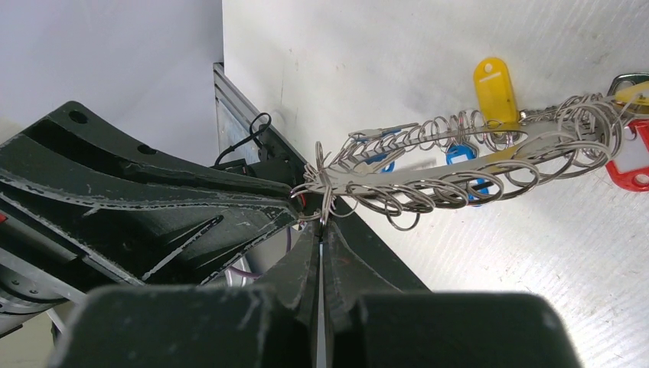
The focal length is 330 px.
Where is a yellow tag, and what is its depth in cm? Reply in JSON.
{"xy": [494, 91], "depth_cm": 21.2}
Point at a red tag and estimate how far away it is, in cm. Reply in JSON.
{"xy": [627, 169], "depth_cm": 17.1}
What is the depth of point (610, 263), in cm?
19.0
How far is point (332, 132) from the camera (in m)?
0.379
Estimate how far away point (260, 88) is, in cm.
50.0
